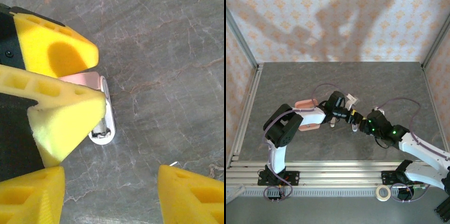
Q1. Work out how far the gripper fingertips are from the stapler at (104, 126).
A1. 11.2cm

